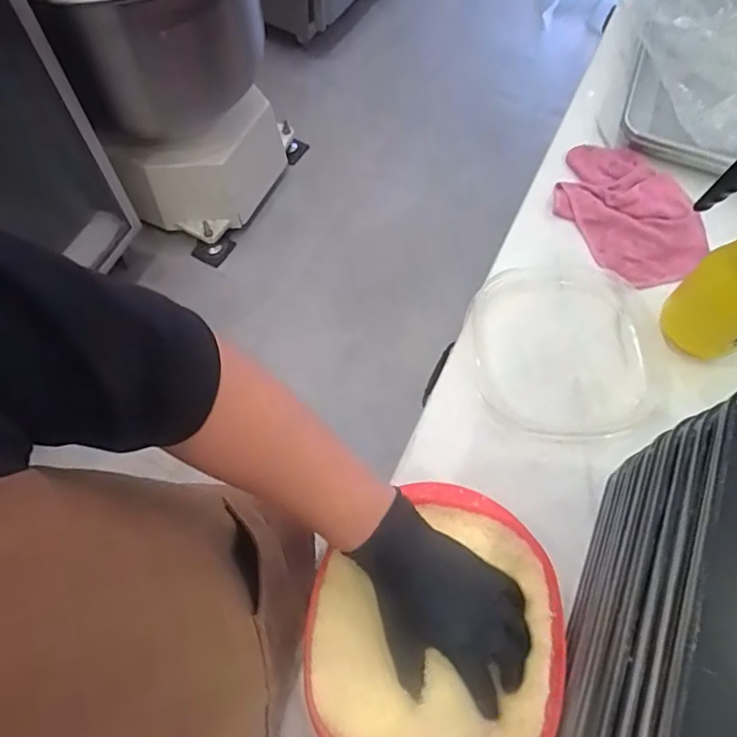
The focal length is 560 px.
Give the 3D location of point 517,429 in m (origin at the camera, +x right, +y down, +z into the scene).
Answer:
(0.167, 0.069, 0.630)

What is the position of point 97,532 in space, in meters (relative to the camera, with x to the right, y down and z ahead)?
(-0.127, 0.077, 0.264)

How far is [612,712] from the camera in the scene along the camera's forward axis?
14.65 inches

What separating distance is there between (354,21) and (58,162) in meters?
1.522

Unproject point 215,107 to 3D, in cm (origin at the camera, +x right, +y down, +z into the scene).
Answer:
(-42.1, -72.1, 155.3)

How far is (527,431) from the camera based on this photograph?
0.630m

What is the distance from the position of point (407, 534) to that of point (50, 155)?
1.567 m

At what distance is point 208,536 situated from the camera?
45.5 centimetres

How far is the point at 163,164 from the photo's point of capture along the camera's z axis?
1722 millimetres

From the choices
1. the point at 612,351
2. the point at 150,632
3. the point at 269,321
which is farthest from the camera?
the point at 269,321

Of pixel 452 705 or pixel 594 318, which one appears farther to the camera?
pixel 594 318

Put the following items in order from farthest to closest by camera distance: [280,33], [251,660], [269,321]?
1. [280,33]
2. [269,321]
3. [251,660]

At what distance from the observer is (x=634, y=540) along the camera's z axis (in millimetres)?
453

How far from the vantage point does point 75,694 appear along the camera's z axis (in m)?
0.212

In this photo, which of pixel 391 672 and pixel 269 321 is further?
pixel 269 321

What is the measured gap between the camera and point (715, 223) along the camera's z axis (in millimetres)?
811

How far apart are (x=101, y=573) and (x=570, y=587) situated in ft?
1.480

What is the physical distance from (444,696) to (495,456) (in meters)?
0.252

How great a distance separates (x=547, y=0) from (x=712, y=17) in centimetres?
183.7

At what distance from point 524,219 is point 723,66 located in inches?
18.98

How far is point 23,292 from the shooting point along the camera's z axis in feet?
0.832

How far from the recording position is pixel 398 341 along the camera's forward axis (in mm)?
1588

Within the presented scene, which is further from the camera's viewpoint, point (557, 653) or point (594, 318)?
point (594, 318)
